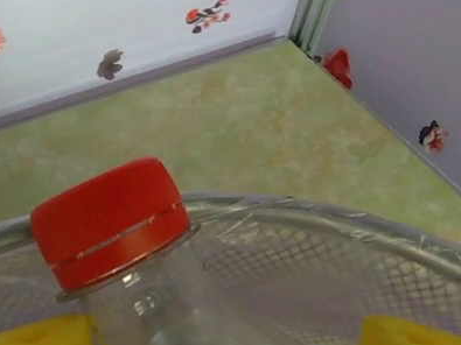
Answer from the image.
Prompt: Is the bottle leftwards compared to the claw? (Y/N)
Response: Y

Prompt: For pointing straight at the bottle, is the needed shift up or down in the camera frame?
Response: up

